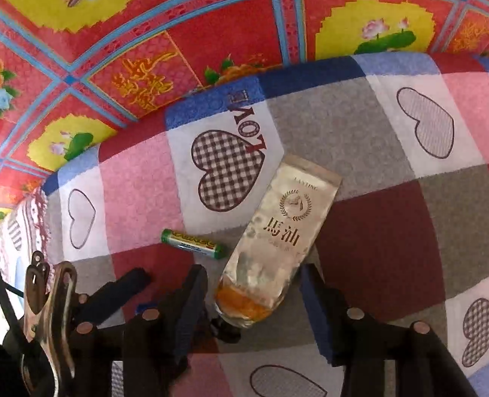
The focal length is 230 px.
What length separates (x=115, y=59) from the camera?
117mm

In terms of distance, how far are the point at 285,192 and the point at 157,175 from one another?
9.4 centimetres

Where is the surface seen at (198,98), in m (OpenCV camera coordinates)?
(-0.036, -0.077, 0.166)

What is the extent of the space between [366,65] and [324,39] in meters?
0.037

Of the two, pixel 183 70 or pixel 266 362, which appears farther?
pixel 183 70

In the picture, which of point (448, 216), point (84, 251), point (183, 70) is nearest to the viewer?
point (448, 216)

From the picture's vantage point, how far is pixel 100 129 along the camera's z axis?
178mm

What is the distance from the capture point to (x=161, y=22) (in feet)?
0.335

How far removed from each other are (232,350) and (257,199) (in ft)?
0.320

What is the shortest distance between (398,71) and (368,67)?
2.6 centimetres

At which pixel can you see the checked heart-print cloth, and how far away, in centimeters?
[367, 137], 12.9 centimeters

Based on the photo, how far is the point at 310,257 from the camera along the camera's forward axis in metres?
0.125

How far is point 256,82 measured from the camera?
0.510 feet

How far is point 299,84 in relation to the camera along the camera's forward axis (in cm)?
14.8

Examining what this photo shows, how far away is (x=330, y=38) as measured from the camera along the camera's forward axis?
0.134m

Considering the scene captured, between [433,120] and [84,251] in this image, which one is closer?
[433,120]

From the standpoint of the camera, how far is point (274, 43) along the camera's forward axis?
0.448 feet

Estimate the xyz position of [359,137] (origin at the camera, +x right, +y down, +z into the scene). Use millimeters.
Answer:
(71, -39, 131)

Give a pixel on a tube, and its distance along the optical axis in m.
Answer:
(280, 236), 0.124 m
